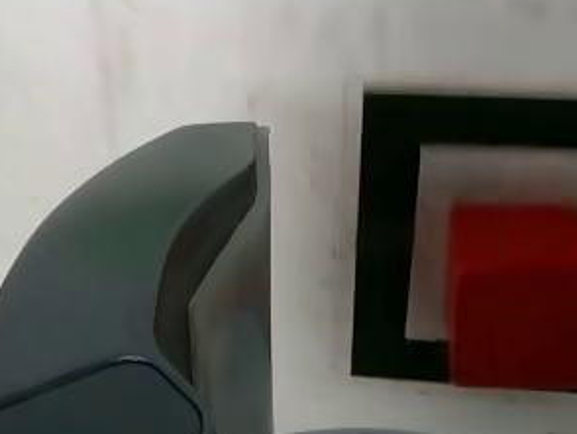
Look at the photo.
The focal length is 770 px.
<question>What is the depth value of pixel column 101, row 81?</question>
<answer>23.4 centimetres</answer>
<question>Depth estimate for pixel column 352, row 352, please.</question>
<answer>26.9 centimetres</answer>
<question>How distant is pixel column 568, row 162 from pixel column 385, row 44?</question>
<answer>6.4 centimetres</answer>
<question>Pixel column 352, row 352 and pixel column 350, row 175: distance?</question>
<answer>6.7 centimetres</answer>
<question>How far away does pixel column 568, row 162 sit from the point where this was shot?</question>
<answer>23.0 centimetres</answer>
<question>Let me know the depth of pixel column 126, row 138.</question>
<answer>24.2 centimetres</answer>
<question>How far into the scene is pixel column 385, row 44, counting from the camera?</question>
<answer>22.0 centimetres</answer>
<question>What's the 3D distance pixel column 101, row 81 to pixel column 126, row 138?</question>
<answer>2.0 centimetres</answer>
